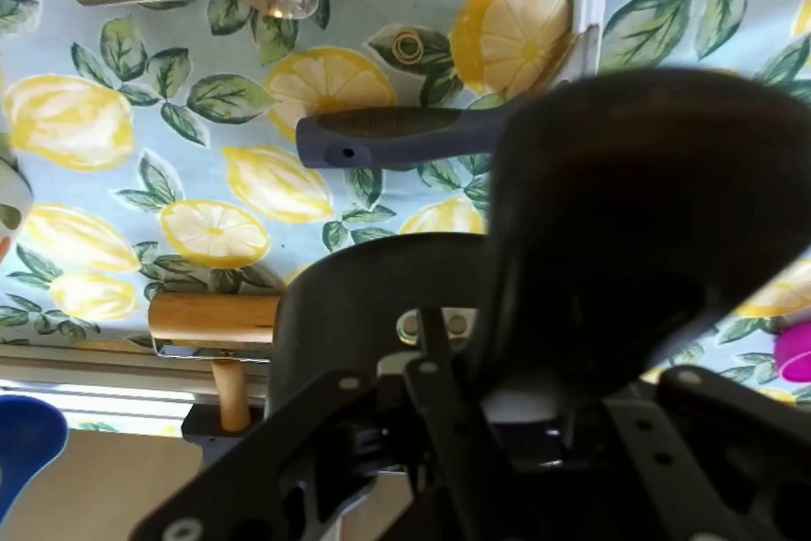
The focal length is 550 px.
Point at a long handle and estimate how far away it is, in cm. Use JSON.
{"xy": [12, 485], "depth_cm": 49.3}
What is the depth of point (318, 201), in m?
0.381
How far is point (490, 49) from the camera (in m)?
0.297
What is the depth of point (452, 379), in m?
0.123
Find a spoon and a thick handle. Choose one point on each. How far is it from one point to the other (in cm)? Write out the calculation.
Spoon: at (19, 423), depth ≈ 51.6 cm
Thick handle: at (383, 136), depth ≈ 30.5 cm
Offset across the image ≈ 40.4 cm
Depth offset = 51.6 - 30.5 = 21.1 cm
Distance = sqrt(offset across the image^2 + depth offset^2) = sqrt(40.4^2 + 21.1^2) = 45.6 cm
